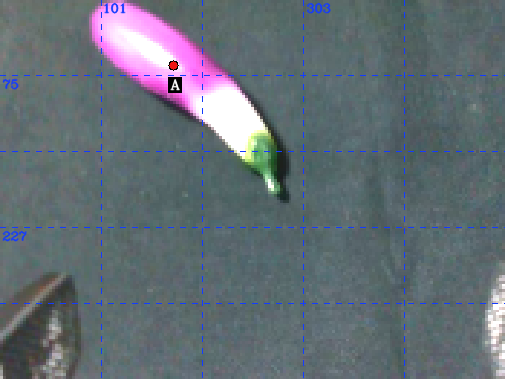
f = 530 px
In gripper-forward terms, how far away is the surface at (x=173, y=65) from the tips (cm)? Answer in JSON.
{"result_cm": 27.2}
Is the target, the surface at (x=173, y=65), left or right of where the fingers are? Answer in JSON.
{"result": "left"}
